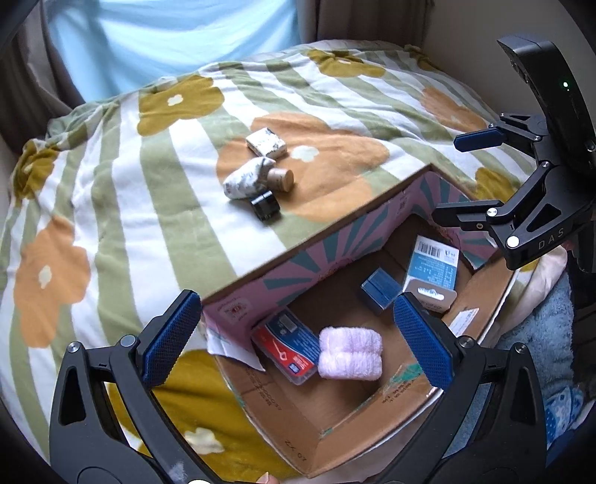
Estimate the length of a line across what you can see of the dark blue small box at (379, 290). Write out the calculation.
Real span ≈ 4.2 cm
Endpoints: (367, 305), (392, 277)
Span in the image = √((392 − 367)² + (305 − 277)²) = 38 px
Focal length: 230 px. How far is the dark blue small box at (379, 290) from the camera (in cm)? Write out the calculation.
Distance from the camera = focal length × real span / span in the image = 230 × 4.2 / 38 = 25.4 cm
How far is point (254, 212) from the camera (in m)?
0.319
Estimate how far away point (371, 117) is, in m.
0.432
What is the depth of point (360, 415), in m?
0.171
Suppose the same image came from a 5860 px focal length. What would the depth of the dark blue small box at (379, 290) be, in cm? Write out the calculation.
Distance from the camera = focal length × real span / span in the image = 5860 × 4.2 / 38 = 647.7 cm
